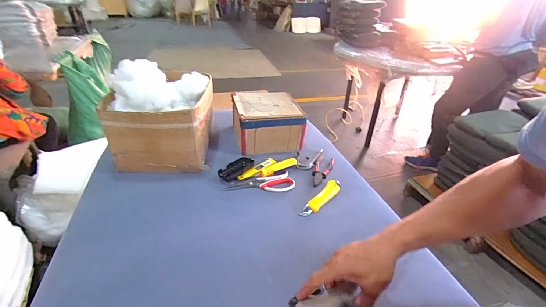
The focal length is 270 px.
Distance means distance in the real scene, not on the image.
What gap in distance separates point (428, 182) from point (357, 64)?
3.489 feet

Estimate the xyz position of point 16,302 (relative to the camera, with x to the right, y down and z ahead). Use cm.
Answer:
(-97.2, 56.4, 101.3)

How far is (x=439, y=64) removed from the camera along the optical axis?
5.912 ft

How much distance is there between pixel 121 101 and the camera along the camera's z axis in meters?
0.70

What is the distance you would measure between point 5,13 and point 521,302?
3385 mm

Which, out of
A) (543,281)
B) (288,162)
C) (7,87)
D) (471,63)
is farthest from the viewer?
(471,63)

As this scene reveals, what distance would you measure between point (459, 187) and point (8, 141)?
1.90 m

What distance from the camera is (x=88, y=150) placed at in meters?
1.60

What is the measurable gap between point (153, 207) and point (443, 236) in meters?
0.59

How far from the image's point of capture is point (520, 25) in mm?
1549

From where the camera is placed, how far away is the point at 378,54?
6.505 feet

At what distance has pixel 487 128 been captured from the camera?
5.088ft

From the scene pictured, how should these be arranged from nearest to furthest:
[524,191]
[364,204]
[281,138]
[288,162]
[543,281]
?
1. [524,191]
2. [364,204]
3. [288,162]
4. [281,138]
5. [543,281]

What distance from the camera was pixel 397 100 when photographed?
220.9 cm

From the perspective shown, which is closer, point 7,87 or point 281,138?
point 281,138

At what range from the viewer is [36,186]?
1.27m

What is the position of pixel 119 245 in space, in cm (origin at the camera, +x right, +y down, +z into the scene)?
(-32.3, 19.5, 56.4)

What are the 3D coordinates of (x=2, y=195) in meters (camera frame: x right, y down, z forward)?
(-1.212, 0.187, 1.200)

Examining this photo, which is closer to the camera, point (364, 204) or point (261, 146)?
point (364, 204)

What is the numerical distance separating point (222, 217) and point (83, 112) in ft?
6.45

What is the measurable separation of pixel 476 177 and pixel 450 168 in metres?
1.62

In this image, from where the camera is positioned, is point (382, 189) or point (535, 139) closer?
point (535, 139)

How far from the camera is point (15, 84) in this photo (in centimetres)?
140.2
